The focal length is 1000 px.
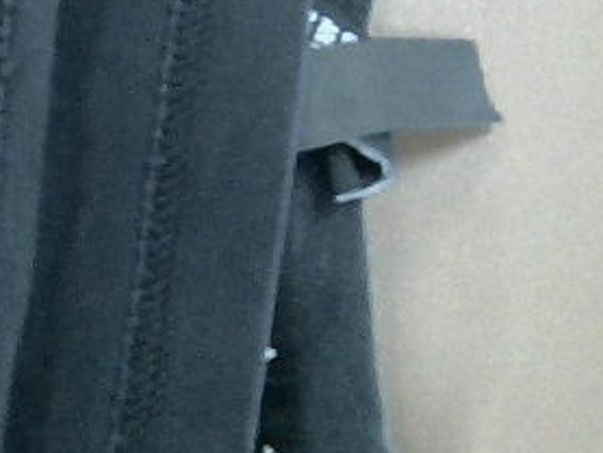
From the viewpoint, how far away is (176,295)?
153 millimetres

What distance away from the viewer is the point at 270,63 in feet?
0.518

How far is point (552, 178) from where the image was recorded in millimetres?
189

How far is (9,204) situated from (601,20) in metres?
0.116

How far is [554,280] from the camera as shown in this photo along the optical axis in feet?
0.615

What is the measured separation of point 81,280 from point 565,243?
8.9cm

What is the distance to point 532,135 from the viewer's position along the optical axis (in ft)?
0.619

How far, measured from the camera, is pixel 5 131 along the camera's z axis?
14.4cm

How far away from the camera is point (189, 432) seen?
0.491 ft

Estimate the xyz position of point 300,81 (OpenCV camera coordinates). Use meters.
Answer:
(0.000, -0.023, 0.158)

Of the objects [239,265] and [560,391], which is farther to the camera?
[560,391]

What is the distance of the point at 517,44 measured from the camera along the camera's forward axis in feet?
0.621

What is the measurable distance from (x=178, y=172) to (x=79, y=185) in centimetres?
1.6

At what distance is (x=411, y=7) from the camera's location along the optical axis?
18.3cm

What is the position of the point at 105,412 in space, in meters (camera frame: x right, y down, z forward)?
(-0.029, 0.028, 0.147)

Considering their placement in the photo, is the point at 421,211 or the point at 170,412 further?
the point at 421,211

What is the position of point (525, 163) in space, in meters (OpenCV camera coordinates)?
(0.040, -0.011, 0.188)

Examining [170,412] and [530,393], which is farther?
[530,393]

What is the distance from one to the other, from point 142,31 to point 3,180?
3.3 cm

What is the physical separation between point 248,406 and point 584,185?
3.10 inches
